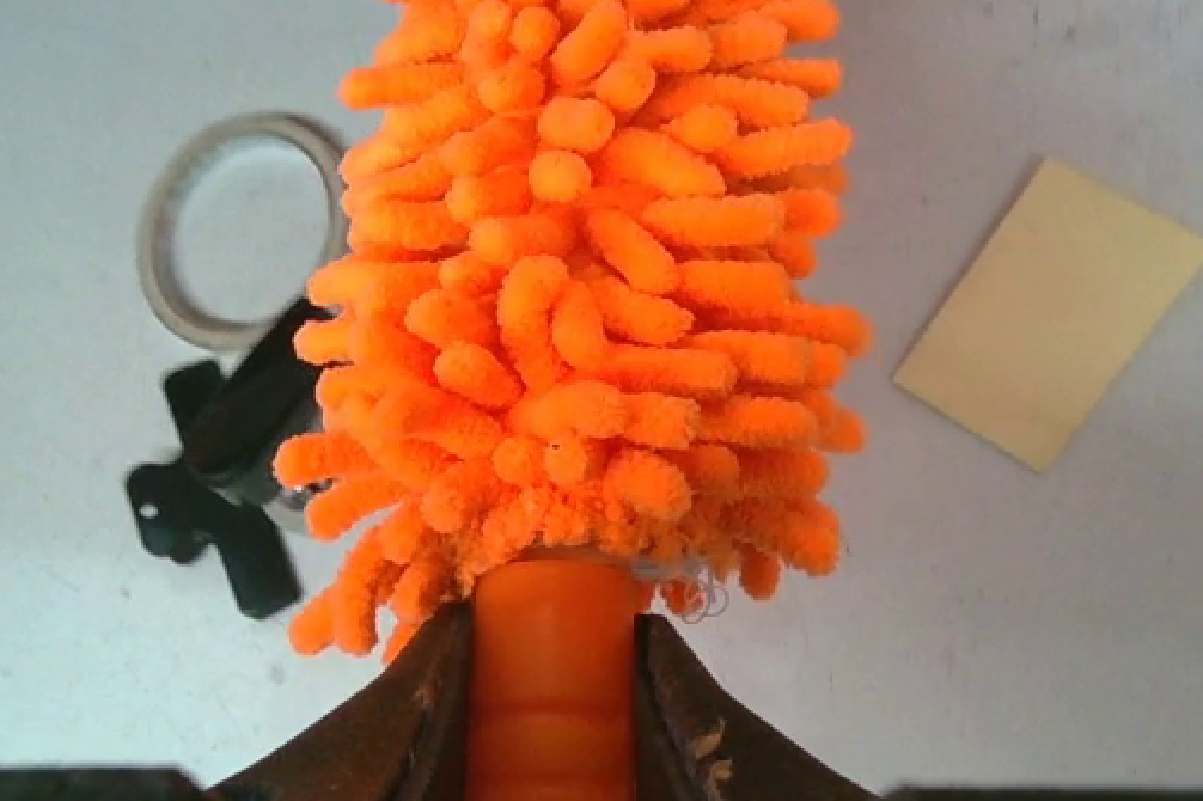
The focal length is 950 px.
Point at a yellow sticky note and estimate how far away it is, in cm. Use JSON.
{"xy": [1084, 268], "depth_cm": 26.8}
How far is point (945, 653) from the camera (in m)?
0.273
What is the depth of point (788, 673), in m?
0.285
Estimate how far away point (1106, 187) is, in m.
0.268
